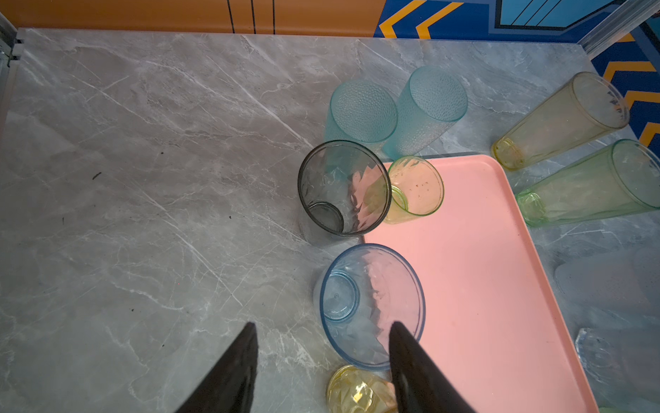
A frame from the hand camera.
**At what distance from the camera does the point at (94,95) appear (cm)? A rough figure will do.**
It's 32 cm away.

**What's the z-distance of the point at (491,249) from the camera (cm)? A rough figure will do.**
Maybe 37 cm.

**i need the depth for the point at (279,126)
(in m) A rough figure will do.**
Roughly 0.37 m from the viewpoint.

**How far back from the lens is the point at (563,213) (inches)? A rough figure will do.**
It's roughly 14 in from the lens.

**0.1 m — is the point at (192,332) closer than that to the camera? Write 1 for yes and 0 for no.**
0

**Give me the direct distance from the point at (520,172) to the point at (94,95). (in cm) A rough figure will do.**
Best guess: 69 cm.

